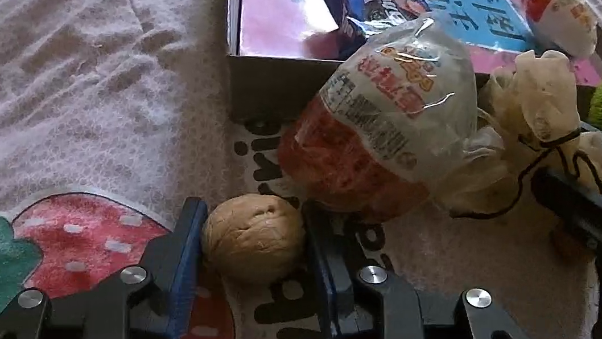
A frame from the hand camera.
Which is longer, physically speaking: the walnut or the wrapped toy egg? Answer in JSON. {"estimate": "wrapped toy egg"}
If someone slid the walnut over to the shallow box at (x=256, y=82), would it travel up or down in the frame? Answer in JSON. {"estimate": "up"}
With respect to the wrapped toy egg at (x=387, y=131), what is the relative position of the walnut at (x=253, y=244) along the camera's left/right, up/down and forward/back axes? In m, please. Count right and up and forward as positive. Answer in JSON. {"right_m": -0.037, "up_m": -0.032, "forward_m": 0.003}
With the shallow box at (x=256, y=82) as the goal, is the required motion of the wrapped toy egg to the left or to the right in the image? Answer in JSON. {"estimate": "left"}
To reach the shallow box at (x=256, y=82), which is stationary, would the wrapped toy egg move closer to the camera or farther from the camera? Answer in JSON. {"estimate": "farther"}
